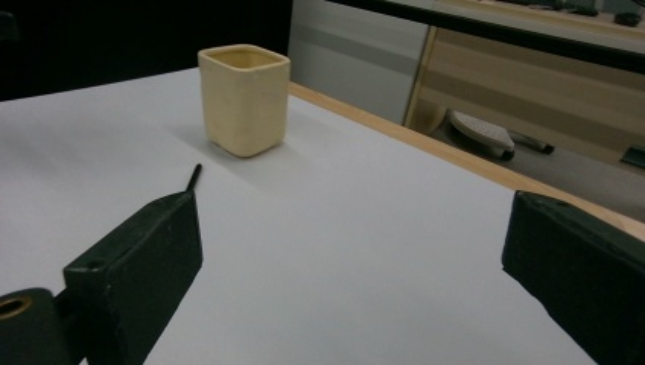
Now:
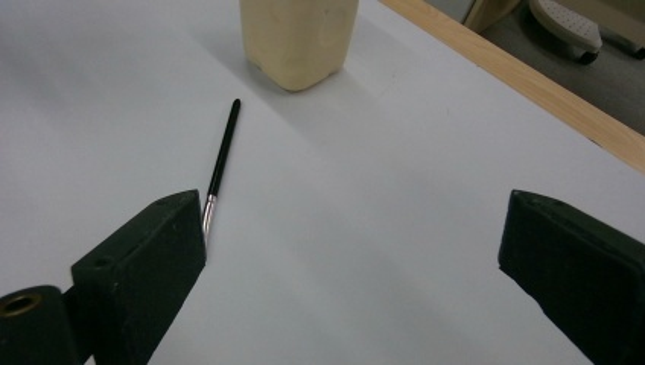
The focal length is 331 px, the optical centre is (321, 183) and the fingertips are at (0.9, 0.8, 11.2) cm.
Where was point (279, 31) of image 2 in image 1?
[229, 109]
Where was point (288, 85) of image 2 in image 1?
[239, 152]
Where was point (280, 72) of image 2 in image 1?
[232, 141]
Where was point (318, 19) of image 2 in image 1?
[257, 98]
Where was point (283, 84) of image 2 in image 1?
[235, 151]
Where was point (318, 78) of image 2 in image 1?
[263, 147]
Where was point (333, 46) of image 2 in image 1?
[271, 117]
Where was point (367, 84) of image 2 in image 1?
[304, 151]
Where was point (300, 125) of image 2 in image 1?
[253, 179]
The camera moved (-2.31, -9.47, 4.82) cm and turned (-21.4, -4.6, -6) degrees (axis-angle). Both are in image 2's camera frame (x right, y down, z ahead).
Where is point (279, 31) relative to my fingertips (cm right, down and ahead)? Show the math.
In image 1: (229, 109)
Lens distortion: small
Without the rotation = (229, 109) rotated by (21.4, 4.6, 6) degrees = (260, -47)
Parallax in y = -47 − 31 = -78 px
Pixels from centre = -47 − 183 = -230 px
Depth = (focal length × move down − pixels from centre × move ahead) / parallax = (331 × (-9.47) − (-230) × 4.82) / (-78) = (-3134.57 − (-1108.6)) / (-78) = -2025.97 / (-78) = 26.0 cm
Right of the camera = (x − centre x) × depth / focal length = (279 − 321) × 26.0 / 331 = -3.3 cm
Down from the camera = (y − centre y) × depth / focal length = (31 − 183) × 26.0 / 331 = -11.9 cm
Offset = (right, down, depth) − fingertips = (-3.3, -11.9, 26.0) − (0.9, 0.8, 11.2) = (-4.2, -12.7, 14.8) cm
Between the fingers? no
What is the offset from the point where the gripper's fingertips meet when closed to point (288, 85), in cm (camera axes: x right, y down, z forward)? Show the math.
In image 1: (239, 152)
Lens distortion: small
Without the rotation = (239, 152) rotated by (21.4, 4.6, 6) degrees = (270, 10)
Parallax in y = 10 − 85 = -75 px
Pixels from centre = 10 − 183 = -173 px
Depth = (focal length × move down − pixels from centre × move ahead) / parallax = (331 × (-9.47) − (-173) × 4.82) / (-75) = (-3134.57 − (-833.86)) / (-75) = -2300.71 / (-75) = 30.7 cm
Right of the camera = (x − centre x) × depth / focal length = (288 − 321) × 30.7 / 331 = -3.1 cm
Down from the camera = (y − centre y) × depth / focal length = (85 − 183) × 30.7 / 331 = -9.1 cm
Offset = (right, down, depth) − fingertips = (-3.1, -9.1, 30.7) − (0.9, 0.8, 11.2) = (-4.0, -9.9, 19.5) cm
Between the fingers? no
